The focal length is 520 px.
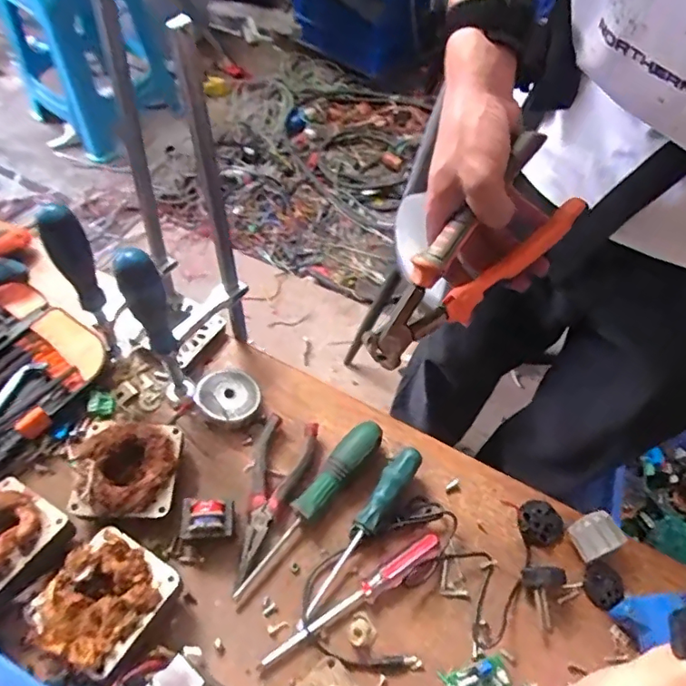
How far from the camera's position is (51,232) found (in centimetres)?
38.6

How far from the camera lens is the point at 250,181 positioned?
5.594ft

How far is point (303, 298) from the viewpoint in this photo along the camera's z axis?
1463mm

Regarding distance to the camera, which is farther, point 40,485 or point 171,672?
point 40,485

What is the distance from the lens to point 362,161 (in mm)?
1872

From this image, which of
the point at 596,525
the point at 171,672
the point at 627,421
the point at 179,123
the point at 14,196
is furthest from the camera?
the point at 179,123

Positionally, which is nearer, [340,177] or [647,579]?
[647,579]

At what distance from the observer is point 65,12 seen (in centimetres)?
174.2

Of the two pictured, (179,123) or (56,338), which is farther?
(179,123)

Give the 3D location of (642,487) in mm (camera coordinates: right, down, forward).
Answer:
(601, 290, 1043)

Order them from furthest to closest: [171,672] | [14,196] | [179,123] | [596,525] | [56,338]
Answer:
1. [179,123]
2. [14,196]
3. [56,338]
4. [596,525]
5. [171,672]

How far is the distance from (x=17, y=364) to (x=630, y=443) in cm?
68.8

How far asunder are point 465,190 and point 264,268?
47.00 inches

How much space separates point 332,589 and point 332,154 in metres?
1.69

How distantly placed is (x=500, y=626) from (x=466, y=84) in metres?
0.42

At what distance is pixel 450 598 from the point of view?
1.468ft

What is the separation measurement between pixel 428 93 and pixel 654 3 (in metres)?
2.05

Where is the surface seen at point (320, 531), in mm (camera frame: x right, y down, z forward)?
(-20, 170, 470)

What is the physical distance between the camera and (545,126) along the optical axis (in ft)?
1.61

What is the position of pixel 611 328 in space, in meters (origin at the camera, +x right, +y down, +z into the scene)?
(0.263, -0.015, 0.511)

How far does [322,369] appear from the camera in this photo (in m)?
1.33

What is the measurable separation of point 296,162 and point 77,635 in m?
1.70

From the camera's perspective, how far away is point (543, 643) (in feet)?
1.45
